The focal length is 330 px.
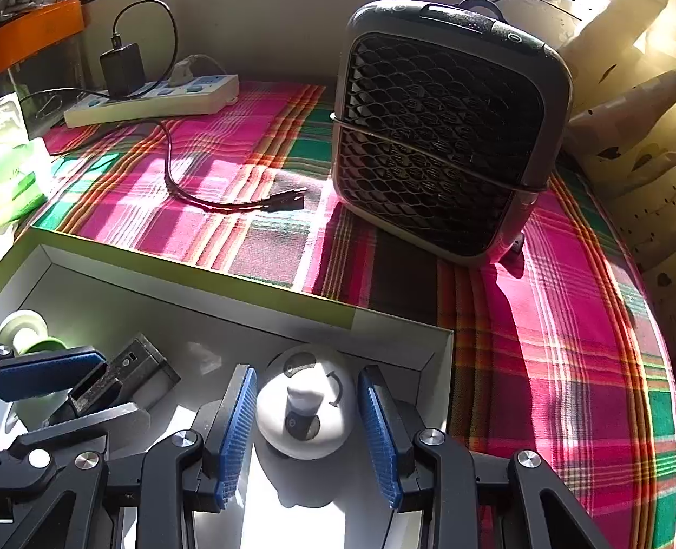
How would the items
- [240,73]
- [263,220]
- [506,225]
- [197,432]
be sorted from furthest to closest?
[240,73]
[263,220]
[506,225]
[197,432]

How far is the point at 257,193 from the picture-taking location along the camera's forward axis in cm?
21.8

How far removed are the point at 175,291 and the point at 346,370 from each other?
8.7cm

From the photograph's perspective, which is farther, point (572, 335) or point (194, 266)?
point (572, 335)

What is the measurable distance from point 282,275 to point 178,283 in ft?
0.179

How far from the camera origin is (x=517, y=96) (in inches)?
4.21

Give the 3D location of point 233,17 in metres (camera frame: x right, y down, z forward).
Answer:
(-0.141, -0.383, 0.363)

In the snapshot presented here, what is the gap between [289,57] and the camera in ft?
1.334

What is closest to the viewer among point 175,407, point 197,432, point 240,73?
point 197,432

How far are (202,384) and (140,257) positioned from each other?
0.064 m

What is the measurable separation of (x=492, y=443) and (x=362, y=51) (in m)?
0.186

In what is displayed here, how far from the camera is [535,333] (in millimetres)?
164

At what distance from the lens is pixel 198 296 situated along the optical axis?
0.141m

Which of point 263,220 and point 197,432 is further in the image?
point 263,220

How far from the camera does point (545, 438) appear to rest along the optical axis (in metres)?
0.124

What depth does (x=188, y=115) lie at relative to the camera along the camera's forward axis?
1.019 ft

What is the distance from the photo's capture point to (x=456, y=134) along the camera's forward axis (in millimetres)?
133

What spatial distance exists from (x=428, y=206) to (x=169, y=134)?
0.257m

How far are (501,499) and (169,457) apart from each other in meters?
0.084

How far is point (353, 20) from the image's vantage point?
0.128m

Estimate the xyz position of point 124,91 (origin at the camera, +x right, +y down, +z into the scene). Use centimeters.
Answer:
(-26.0, -23.7, 30.9)

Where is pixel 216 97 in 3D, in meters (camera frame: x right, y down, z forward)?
(-0.125, -0.193, 0.304)

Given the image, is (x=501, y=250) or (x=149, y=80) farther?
(x=149, y=80)
